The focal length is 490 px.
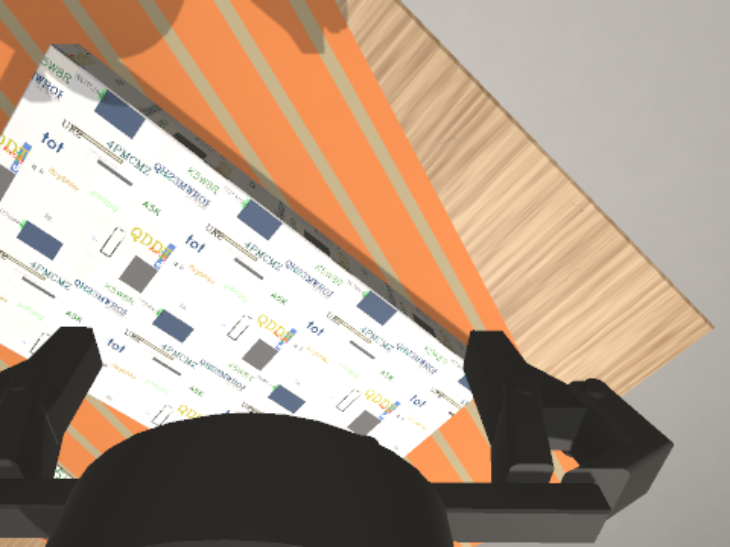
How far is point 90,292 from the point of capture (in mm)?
216

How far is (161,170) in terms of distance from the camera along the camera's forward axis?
19.7 centimetres

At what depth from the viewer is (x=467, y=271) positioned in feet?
0.852

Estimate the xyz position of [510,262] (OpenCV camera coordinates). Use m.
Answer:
(0.073, -0.006, 0.260)

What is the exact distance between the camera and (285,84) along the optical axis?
0.699 feet

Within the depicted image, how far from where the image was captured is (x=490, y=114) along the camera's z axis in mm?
228

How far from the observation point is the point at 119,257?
0.211 m

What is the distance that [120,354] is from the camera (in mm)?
231

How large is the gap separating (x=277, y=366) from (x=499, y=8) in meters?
0.981

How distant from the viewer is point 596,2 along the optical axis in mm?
1003

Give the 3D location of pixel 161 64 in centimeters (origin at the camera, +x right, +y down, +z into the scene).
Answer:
(-8.7, -9.0, 20.4)

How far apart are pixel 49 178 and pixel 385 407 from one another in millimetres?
190

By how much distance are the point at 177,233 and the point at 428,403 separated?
15.1cm

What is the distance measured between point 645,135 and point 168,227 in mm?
1177

